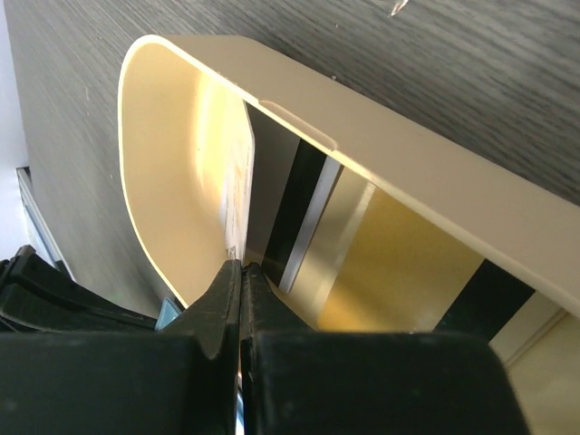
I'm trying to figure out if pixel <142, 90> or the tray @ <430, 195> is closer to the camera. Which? For pixel <142, 90> versus the tray @ <430, 195>, closer to the camera is the tray @ <430, 195>.
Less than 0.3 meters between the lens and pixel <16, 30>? no
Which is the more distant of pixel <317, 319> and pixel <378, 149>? From the camera's viewpoint, the farther of pixel <317, 319> and pixel <378, 149> is pixel <317, 319>.
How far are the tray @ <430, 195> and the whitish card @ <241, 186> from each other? As the crow flies, the tray @ <430, 195> to the whitish card @ <241, 186> is 0.079 meters.
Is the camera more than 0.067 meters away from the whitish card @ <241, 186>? yes
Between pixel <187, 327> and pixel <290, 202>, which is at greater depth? Between pixel <187, 327> and pixel <290, 202>, the greater distance from the camera belongs to pixel <290, 202>.
